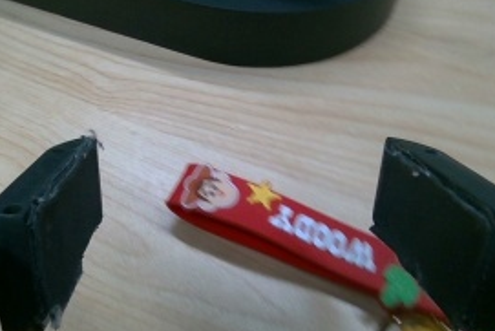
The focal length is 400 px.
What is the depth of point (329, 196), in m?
0.142
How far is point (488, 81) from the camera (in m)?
0.175
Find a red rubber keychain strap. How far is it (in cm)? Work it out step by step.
Position in the image: (234, 207)
Edge pixels: (301, 267), (323, 215)
Apparent size = sqrt((323 - 301)**2 + (267 - 215)**2) = 56 px
Physical size ~ 1.7 cm
Depth = focal length * physical size / apparent size = 400 * 1.7 / 56 = 12.1 cm
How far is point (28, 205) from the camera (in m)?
0.066
